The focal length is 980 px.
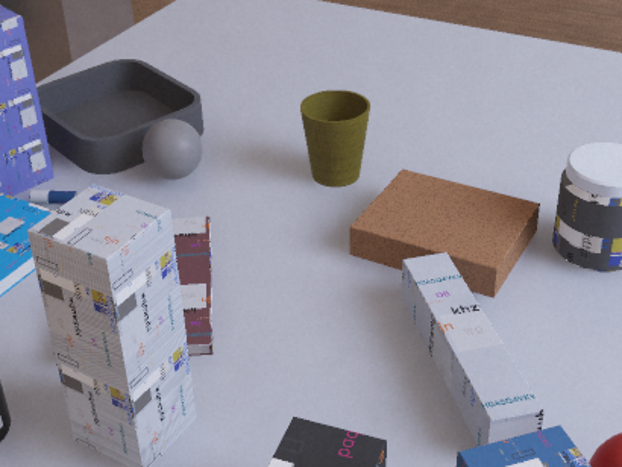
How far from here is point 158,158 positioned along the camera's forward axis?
3.434 feet

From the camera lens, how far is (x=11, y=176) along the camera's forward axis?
105.5 centimetres

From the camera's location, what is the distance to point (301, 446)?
0.658 meters

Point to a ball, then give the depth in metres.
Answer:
(172, 149), 1.043 metres

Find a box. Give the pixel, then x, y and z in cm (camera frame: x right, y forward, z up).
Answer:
(448, 228), at (13.0, 93.7, 0.5)

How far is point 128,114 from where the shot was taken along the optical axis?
3.975 ft

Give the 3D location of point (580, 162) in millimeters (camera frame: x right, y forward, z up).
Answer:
(246, 906, 65)

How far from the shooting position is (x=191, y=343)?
2.758 ft

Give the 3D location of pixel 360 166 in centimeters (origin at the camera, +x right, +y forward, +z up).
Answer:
(5.3, 106.9, 7.4)

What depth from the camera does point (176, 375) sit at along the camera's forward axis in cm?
74.0

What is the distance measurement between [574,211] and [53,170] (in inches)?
22.61

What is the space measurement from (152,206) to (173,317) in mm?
90

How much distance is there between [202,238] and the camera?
38.14 inches

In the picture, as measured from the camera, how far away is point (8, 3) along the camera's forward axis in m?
2.327
